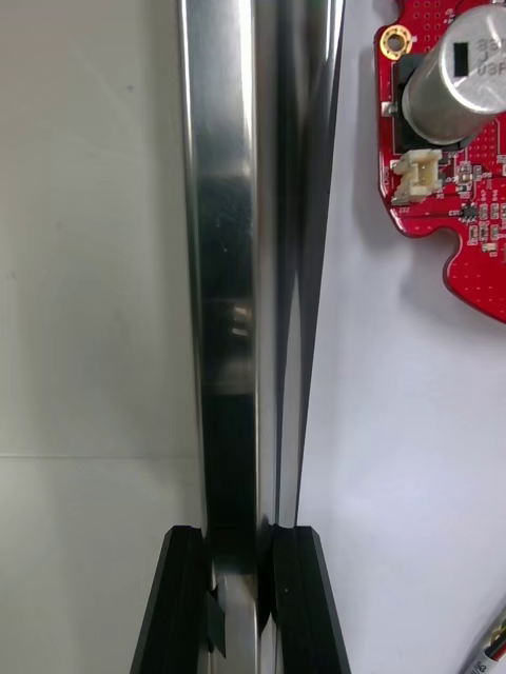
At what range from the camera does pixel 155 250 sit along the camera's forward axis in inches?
3.81

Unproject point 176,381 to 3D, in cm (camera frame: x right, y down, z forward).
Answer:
(-1.7, 1.2, 10.6)

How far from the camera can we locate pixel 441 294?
0.325 ft

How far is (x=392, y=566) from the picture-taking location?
122 mm

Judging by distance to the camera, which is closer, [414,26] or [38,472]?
[414,26]

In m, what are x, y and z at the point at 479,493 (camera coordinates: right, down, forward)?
(0.066, 0.044, 0.116)

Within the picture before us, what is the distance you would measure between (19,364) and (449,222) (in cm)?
10.5

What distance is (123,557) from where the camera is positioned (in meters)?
0.123

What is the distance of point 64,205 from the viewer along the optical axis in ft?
0.307

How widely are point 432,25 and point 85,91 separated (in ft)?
0.230

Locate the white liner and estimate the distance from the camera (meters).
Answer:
(422,421), 0.109 meters

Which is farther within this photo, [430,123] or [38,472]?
[38,472]

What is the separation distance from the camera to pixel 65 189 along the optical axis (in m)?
0.093

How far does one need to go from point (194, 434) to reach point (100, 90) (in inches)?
3.28

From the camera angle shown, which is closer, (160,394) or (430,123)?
(430,123)

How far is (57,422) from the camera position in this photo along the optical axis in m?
0.110

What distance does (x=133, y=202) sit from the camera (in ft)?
0.308

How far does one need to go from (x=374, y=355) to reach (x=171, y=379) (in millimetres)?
51
